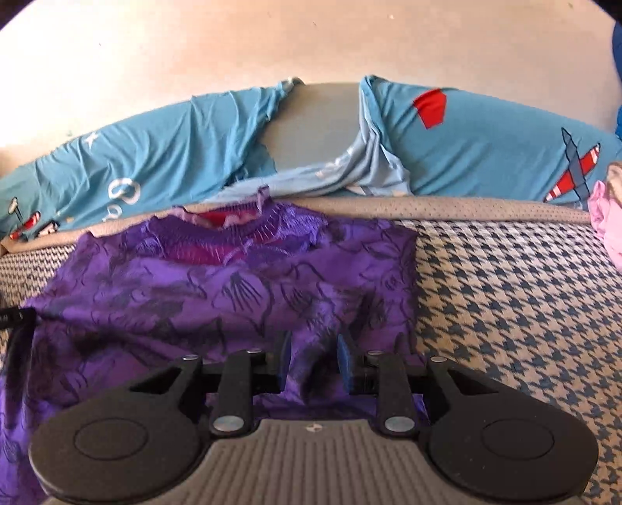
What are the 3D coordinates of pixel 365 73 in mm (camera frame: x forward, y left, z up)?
(394, -84, 286)

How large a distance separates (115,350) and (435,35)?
0.591 m

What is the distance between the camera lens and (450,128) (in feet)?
1.124

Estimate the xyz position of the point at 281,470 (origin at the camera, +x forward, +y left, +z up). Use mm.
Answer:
(41, 5, -38)

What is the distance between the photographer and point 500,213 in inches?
13.57

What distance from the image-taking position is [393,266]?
9.29 inches

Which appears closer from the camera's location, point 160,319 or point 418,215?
point 160,319

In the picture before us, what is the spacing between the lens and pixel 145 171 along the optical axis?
377 millimetres

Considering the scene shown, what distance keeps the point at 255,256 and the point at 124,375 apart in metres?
0.170

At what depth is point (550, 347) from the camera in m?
0.183

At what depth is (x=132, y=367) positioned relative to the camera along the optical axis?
0.629ft

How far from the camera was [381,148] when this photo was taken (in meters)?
0.344

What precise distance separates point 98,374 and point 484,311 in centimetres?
35.0

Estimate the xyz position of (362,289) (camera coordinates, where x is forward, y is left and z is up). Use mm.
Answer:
(229, -41, -29)

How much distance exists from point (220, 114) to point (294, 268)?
0.836 ft

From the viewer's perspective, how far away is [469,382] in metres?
0.069

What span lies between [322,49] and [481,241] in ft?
1.187

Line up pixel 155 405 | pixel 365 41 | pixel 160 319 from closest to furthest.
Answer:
pixel 155 405, pixel 160 319, pixel 365 41

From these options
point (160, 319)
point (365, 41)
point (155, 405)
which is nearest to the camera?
point (155, 405)

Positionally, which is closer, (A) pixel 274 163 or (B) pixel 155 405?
(B) pixel 155 405

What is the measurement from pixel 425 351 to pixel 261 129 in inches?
12.74

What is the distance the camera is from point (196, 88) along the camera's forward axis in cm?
40.7
